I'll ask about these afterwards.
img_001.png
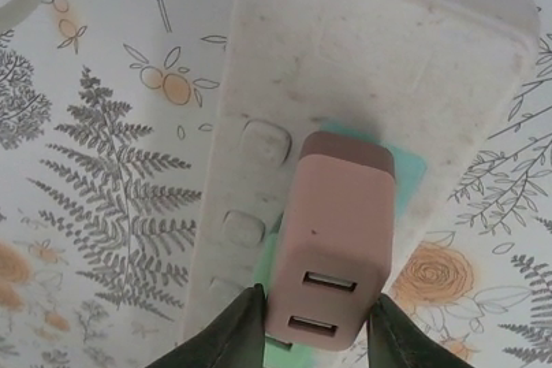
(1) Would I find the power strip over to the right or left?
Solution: Right
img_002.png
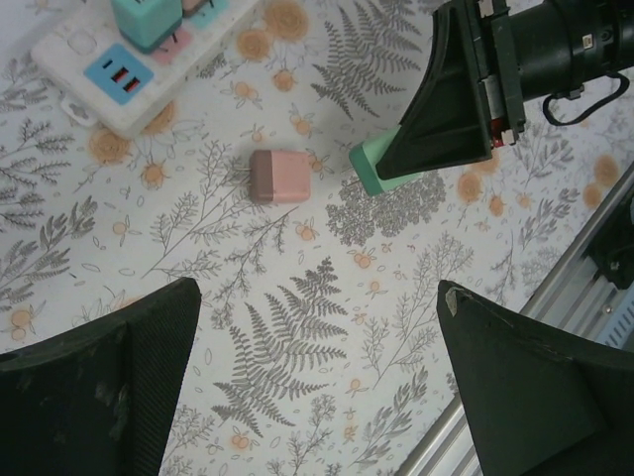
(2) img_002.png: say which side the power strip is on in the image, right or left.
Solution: Left
